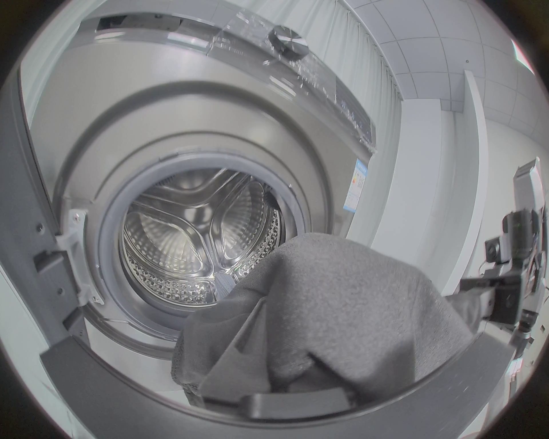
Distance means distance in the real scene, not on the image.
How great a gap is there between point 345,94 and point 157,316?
0.520 metres

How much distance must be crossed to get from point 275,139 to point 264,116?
0.109 feet

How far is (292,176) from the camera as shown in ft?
0.715

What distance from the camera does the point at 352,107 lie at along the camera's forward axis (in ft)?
0.730

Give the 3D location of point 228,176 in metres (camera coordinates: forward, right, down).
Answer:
(0.442, -0.142, -0.133)

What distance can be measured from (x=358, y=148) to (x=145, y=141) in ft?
1.153

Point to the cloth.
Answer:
(343, 309)

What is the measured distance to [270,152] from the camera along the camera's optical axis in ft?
0.611

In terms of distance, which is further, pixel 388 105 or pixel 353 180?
pixel 388 105

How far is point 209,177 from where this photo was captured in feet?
1.349

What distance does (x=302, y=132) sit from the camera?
19.0 cm

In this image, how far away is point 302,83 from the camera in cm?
15.6

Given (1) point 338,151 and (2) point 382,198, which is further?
(2) point 382,198

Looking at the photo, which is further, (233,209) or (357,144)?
(233,209)

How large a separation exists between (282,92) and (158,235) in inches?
18.96

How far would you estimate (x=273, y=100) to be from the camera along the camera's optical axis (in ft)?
0.496

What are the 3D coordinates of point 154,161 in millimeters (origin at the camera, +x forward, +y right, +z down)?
(117, -119, -58)

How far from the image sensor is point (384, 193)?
5.969ft
